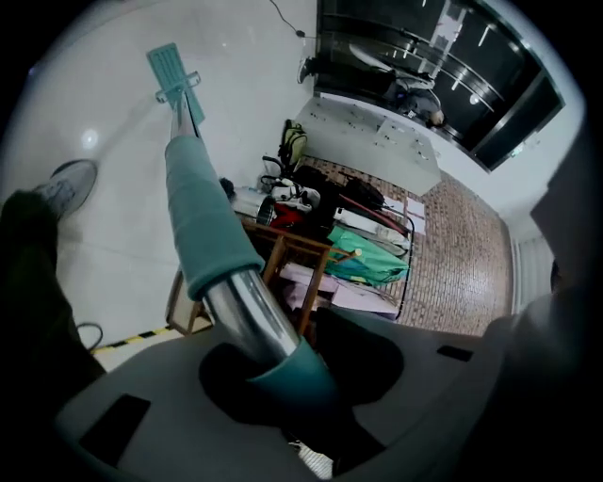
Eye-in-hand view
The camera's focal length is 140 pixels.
What's the camera depth reading for the surface at <297, 258> in metres? Digits only.
1.29
quick check: the surface at <271, 256> or the surface at <350, 125> closer to cam?
surface at <271, 256>
What is the Euclidean distance between the surface at <393, 211> and the surface at <416, 168> in metres? Digits only.
0.68
From this vantage point, how far off is the surface at <327, 157> in metres? Digits only.
1.61
When you look at this photo, can you tell me which of the two, the surface at <393, 211> or the surface at <238, 209>, is positioned farther away from the camera that took it?
surface at <393, 211>
what depth is the surface at <416, 168> at
Measure in metres. Digits only.
1.26
If you measured straight from the surface at <297, 258> to the surface at <350, 125> with a ruler, what would you get in metres? Digits only.
1.59
